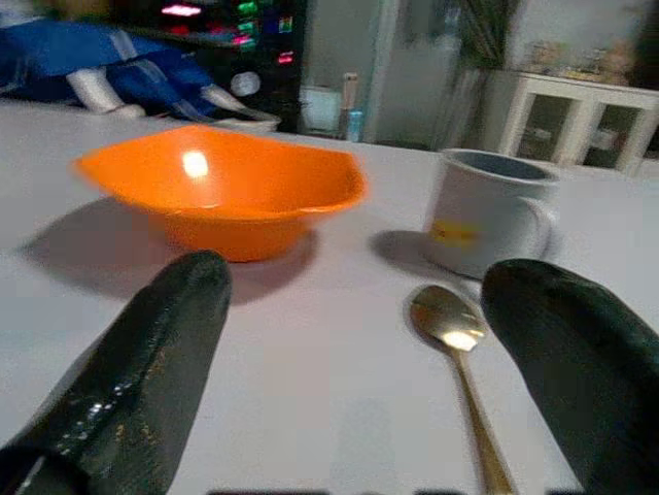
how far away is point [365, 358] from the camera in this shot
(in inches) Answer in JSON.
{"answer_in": 8.2}
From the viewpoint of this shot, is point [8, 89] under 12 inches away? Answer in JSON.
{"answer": false}
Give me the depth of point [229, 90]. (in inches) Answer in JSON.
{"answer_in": 35.4}
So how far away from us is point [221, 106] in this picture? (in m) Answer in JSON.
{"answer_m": 0.784}
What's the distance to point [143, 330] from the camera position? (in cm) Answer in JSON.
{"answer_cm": 6.4}
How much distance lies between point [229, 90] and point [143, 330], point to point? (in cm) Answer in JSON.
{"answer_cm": 92.4}
